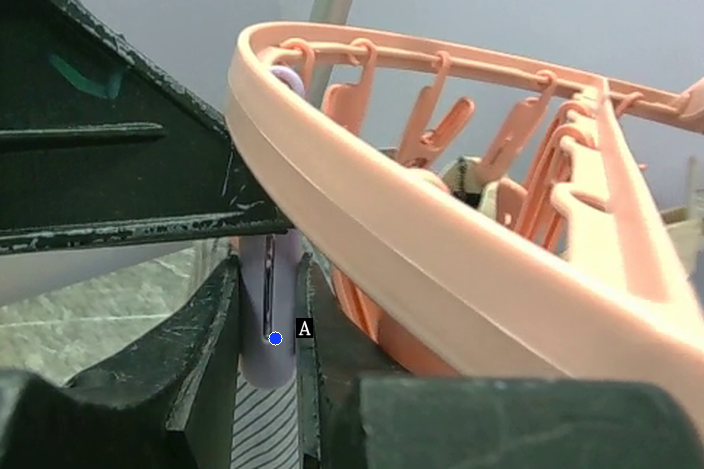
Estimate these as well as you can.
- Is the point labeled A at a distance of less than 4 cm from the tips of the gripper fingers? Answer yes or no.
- Yes.
